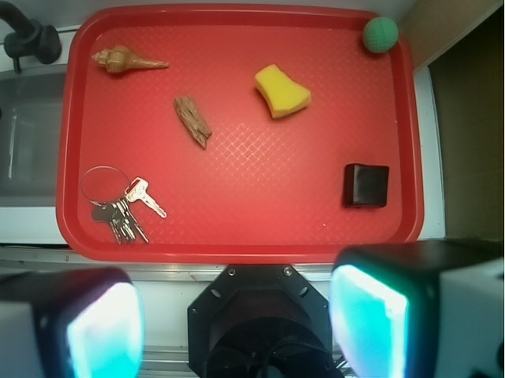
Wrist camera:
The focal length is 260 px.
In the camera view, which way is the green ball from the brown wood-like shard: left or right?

right

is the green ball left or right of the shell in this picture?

right

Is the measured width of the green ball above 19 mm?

Yes.

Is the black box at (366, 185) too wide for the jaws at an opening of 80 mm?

No.

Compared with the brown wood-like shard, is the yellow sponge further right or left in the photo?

right

